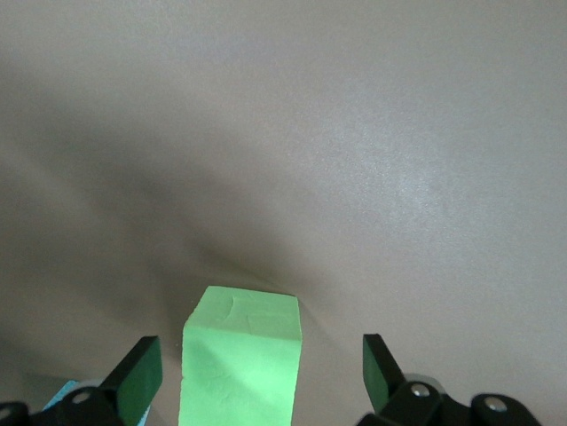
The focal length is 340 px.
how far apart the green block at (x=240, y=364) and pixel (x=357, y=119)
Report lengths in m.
0.15 m
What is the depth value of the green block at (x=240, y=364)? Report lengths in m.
0.17 m
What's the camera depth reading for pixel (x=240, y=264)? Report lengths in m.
0.22 m
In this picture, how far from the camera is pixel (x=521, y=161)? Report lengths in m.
0.21 m
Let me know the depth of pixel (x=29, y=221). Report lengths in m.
0.22 m
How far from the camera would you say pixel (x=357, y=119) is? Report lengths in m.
0.21 m
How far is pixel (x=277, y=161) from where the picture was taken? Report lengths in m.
0.21 m
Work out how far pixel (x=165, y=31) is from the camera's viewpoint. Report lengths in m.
0.20 m
